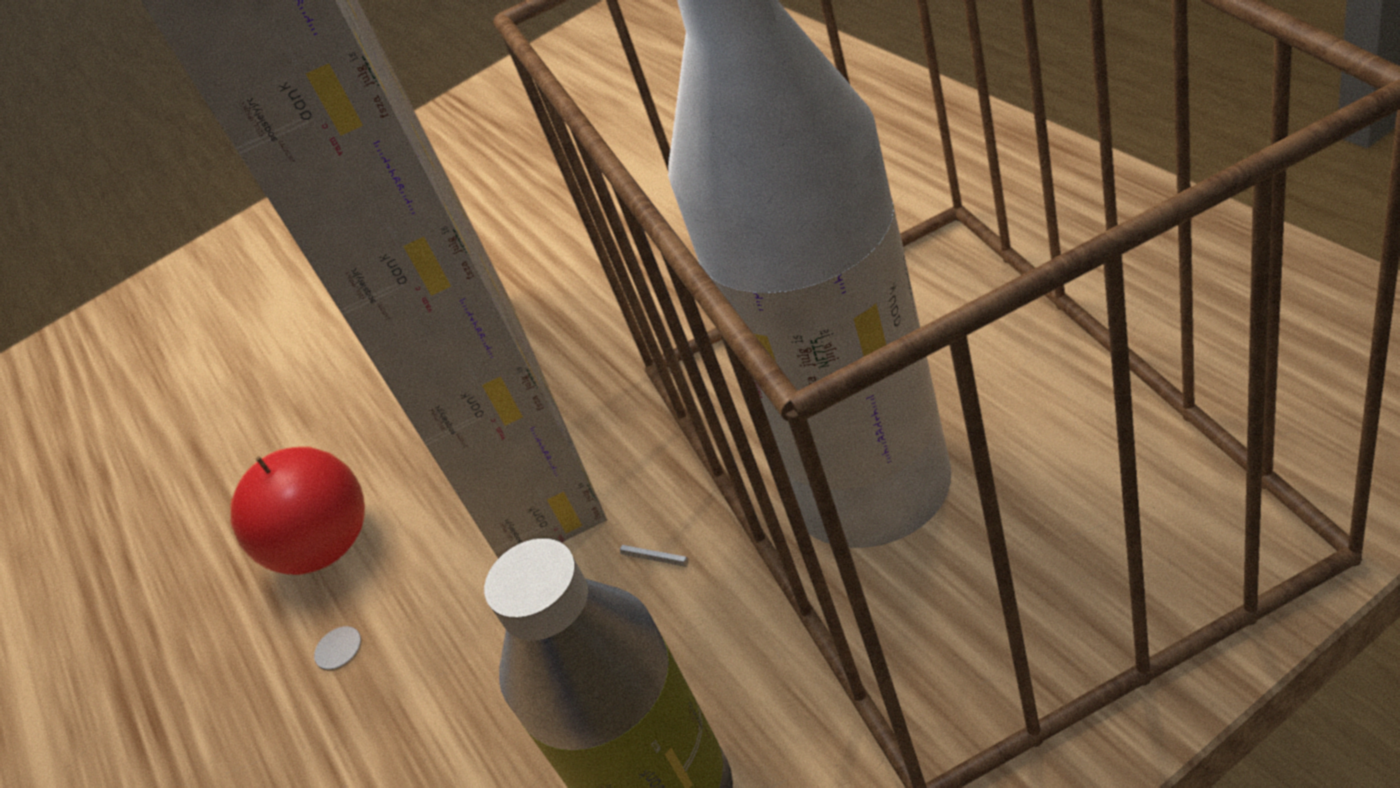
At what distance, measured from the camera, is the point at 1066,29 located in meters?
2.019

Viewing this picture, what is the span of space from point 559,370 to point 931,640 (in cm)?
27.6

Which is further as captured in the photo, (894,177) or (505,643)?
(894,177)

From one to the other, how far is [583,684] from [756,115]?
0.630 feet

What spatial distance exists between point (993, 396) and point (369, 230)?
0.293m

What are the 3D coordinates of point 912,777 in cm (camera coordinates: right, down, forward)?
(7.4, 13.4, 44.0)

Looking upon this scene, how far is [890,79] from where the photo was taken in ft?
2.630

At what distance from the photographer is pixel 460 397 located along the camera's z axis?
1.730 ft

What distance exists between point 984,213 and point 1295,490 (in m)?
0.244

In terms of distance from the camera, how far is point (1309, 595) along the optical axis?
1.548 ft

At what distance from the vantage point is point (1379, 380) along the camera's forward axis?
0.407 m

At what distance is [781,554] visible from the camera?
1.611ft

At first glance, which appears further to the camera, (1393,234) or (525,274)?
(525,274)

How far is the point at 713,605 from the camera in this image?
1.796 ft

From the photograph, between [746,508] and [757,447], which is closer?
[746,508]

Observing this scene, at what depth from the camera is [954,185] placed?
66.7cm

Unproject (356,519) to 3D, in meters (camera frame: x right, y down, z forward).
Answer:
(-0.169, 0.062, 0.617)
